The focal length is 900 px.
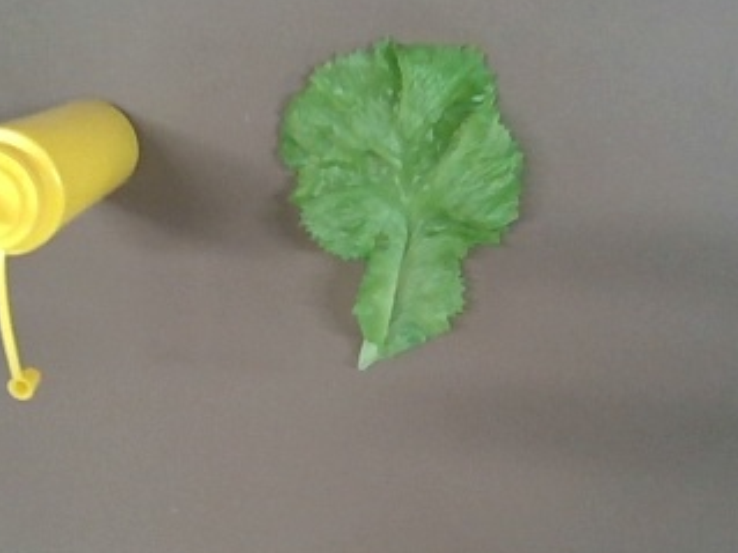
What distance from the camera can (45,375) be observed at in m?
0.492

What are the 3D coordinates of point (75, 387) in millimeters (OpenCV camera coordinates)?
(-166, 63, 495)

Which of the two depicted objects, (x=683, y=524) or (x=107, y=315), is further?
(x=683, y=524)

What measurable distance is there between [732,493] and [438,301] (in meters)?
0.211

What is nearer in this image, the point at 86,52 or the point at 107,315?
the point at 86,52

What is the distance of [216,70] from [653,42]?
21.4 centimetres

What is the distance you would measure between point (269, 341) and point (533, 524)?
0.619 ft

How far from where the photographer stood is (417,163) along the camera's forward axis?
44.8cm

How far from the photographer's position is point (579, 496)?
0.516 m

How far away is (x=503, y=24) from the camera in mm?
445

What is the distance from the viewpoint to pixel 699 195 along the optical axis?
46.9 cm

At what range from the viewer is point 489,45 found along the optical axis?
447 millimetres

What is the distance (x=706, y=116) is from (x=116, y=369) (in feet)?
1.104

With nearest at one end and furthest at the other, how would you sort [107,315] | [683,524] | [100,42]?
[100,42] → [107,315] → [683,524]

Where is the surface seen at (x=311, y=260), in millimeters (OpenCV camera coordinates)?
(-31, -8, 476)

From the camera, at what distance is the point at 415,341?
0.481 meters

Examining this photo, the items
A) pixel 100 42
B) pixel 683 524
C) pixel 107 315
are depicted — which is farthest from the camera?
pixel 683 524

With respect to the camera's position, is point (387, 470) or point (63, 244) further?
point (387, 470)

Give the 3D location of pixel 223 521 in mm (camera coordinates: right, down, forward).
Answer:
(-86, 145, 519)

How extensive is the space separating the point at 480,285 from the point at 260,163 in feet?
0.434

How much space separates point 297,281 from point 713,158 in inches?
8.71

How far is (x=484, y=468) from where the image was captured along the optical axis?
0.511 meters

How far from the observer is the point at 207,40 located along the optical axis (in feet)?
1.456
